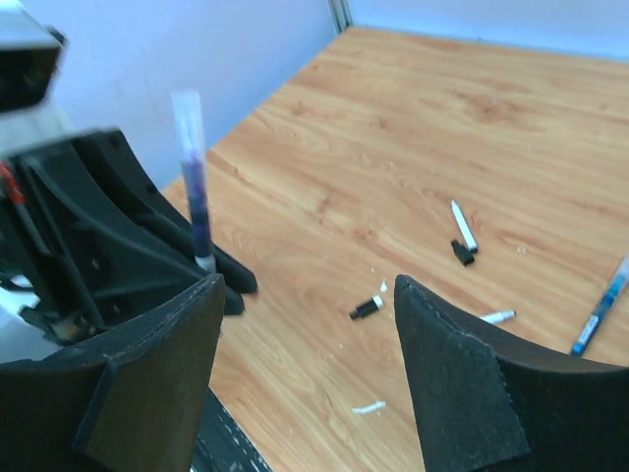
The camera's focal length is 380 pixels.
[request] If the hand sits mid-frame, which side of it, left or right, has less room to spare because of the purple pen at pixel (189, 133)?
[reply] Left
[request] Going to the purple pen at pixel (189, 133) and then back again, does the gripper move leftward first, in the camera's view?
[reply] Yes
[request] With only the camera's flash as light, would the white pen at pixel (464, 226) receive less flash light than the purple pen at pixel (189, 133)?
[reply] Yes
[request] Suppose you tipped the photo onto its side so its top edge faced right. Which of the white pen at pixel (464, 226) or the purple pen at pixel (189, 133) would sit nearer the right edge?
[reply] The purple pen
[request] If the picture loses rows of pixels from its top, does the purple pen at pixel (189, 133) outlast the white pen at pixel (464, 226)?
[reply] No
